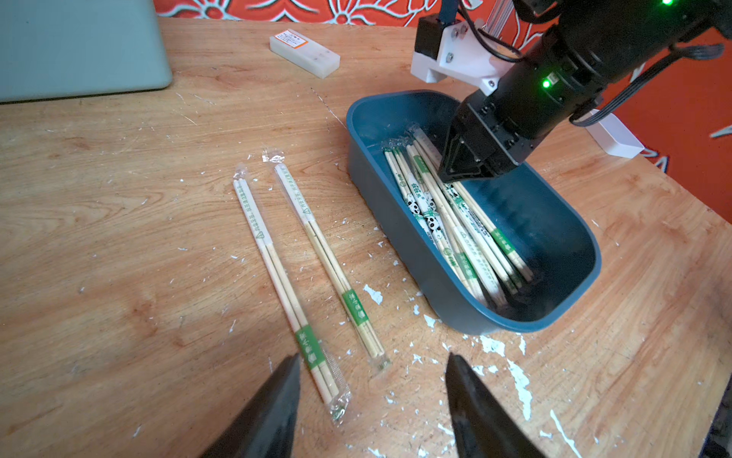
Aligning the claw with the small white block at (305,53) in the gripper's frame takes 94 mm left and 125 mm up.
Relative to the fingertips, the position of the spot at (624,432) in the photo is lower.
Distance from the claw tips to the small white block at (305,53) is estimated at 412 mm.
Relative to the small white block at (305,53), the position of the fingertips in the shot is lower.
